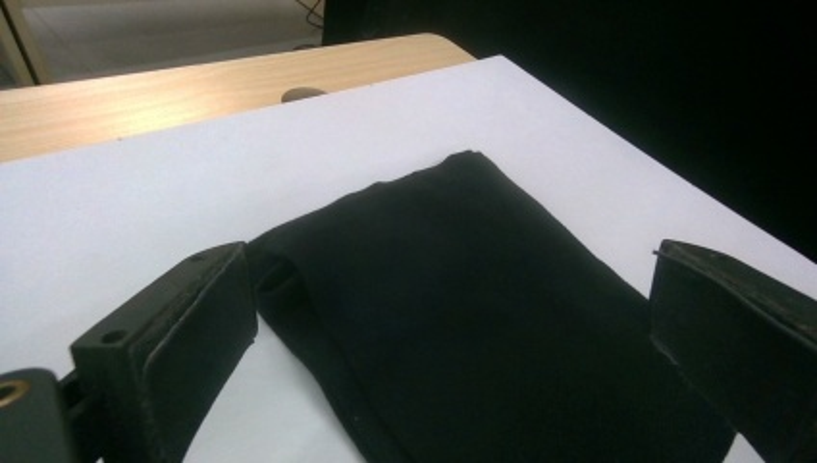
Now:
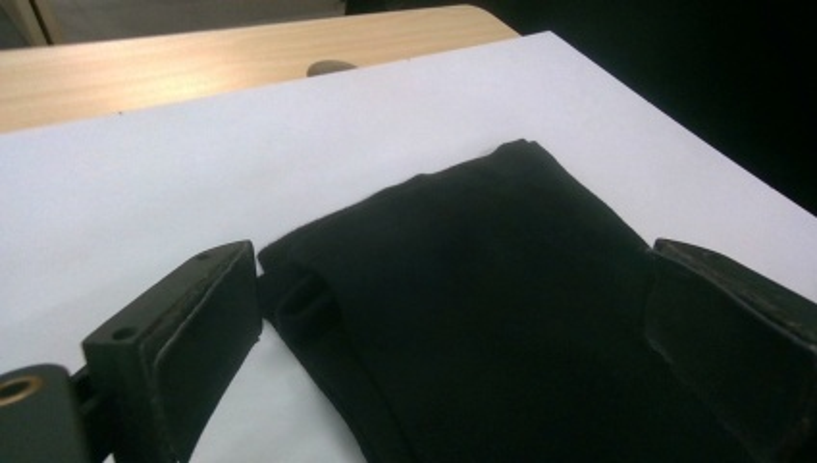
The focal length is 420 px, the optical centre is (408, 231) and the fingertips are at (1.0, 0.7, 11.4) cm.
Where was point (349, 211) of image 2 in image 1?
[317, 213]
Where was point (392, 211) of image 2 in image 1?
[351, 211]
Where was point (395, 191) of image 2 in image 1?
[356, 196]
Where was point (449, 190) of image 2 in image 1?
[403, 194]
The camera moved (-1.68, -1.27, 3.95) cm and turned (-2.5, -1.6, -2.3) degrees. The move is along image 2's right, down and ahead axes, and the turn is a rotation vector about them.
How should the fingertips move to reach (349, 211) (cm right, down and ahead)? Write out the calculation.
Match in image 1: (317, 213)
Lens distortion: small
Corrected for the turn = (317, 213) rotated by (2.5, 1.6, 2.3) degrees = (330, 191)
Shift in y = 191 - 211 = -20 px
Pixels from centre = 191 - 231 = -40 px
Depth = (focal length * move down - pixels from centre * move ahead) / shift = (420 * (-1.27) - (-40) * 3.95) / (-20) = (-533.4 - (-158)) / (-20) = -375.4 / (-20) = 18.8 cm
Right of the camera = (x - centre x) * depth / focal length = (349 - 408) * 18.8 / 420 = -2.6 cm
Down from the camera = (y - centre y) * depth / focal length = (211 - 231) * 18.8 / 420 = -0.9 cm
Offset = (right, down, depth) - fingertips = (-2.6, -0.9, 18.8) - (1.0, 0.7, 11.4) = (-3.6, -1.6, 7.4) cm
Between the fingers? no
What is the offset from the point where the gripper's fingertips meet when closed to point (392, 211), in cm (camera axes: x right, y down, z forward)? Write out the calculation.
Match in image 1: (351, 211)
Lens distortion: small
Corrected for the turn = (351, 211) rotated by (2.5, 1.6, 2.3) degrees = (364, 191)
Shift in x = 364 - 392 = -28 px
Pixels from centre = 364 - 408 = -44 px
Depth = (focal length * move right - pixels from centre * move ahead) / shift = (420 * (-1.68) - (-44) * 3.95) / (-28) = (-705.6 - (-173.8)) / (-28) = -531.8 / (-28) = 19.0 cm
Right of the camera = (x - centre x) * depth / focal length = (392 - 408) * 19.0 / 420 = -0.7 cm
Down from the camera = (y - centre y) * depth / focal length = (211 - 231) * 19.0 / 420 = -0.9 cm
Offset = (right, down, depth) - fingertips = (-0.7, -0.9, 19.0) - (1.0, 0.7, 11.4) = (-1.7, -1.6, 7.6) cm
Between the fingers? no
